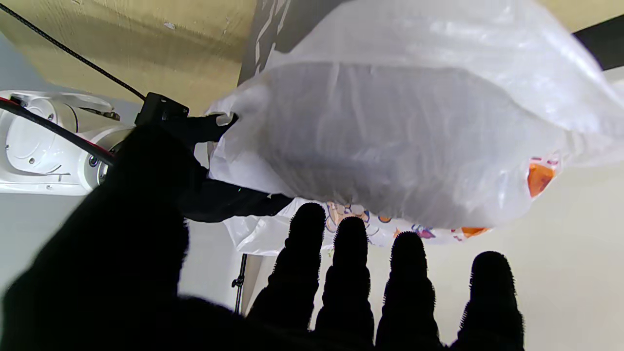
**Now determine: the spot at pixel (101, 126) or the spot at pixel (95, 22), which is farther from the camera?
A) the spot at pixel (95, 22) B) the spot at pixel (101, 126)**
A) the spot at pixel (95, 22)

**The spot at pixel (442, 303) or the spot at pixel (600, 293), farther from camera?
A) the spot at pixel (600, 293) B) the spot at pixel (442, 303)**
B) the spot at pixel (442, 303)

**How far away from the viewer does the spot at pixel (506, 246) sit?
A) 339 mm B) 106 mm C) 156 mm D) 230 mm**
A) 339 mm

